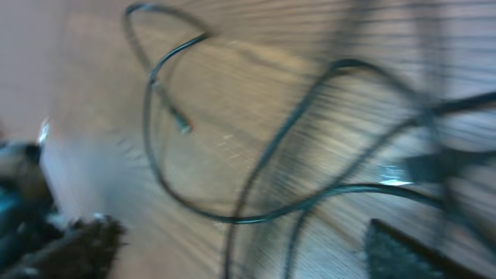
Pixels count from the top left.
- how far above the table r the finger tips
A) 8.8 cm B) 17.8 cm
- A)
